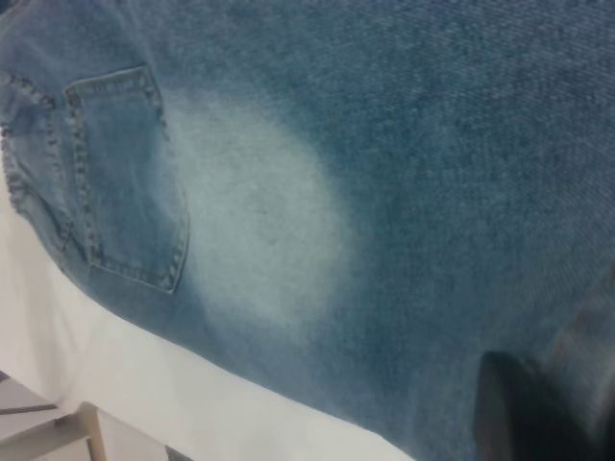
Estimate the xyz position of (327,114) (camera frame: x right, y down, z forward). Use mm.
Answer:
(10, -48, 230)

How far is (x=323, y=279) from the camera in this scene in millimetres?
245

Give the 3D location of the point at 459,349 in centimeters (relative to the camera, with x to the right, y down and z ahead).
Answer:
(5.6, 4.0, 20.8)

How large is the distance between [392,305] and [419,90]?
0.264ft

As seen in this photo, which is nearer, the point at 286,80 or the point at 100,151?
the point at 286,80

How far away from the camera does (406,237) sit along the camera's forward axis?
214 millimetres

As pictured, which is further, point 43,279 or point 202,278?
point 43,279

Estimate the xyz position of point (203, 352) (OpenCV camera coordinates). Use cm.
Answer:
(-5.6, 6.6, 32.9)

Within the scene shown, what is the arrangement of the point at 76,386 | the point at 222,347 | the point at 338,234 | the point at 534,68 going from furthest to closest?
1. the point at 76,386
2. the point at 222,347
3. the point at 338,234
4. the point at 534,68

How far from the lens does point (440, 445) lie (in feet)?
0.701

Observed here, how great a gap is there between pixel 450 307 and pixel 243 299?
110mm

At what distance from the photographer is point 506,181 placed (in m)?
0.186

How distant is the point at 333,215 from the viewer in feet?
0.776

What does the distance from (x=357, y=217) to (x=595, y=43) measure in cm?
10.0

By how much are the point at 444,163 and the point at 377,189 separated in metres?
0.030

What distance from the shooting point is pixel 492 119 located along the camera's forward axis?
0.185 m

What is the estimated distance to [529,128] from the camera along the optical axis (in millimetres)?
178

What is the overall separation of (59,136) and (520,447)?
39.1 cm

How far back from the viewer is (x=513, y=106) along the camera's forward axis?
0.180m

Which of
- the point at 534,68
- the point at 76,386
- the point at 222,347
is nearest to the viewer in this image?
the point at 534,68

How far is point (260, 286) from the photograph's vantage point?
271 mm

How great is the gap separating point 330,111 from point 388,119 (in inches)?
1.10
